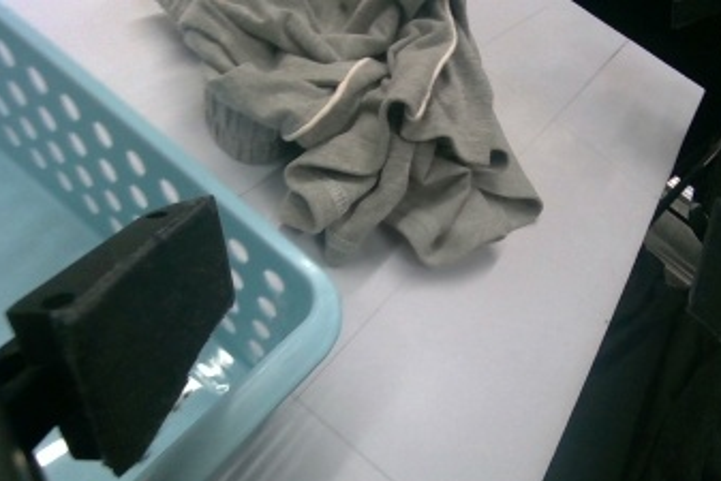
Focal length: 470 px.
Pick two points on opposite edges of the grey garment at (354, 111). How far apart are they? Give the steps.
Actual size ≈ 14.0 cm
Endpoints: (239, 157), (480, 63)
Size in the image = sqrt((480 - 239)^2 + (157 - 63)^2) = 259 px
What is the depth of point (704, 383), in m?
0.28
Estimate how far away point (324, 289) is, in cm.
12.9
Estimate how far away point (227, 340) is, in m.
0.18
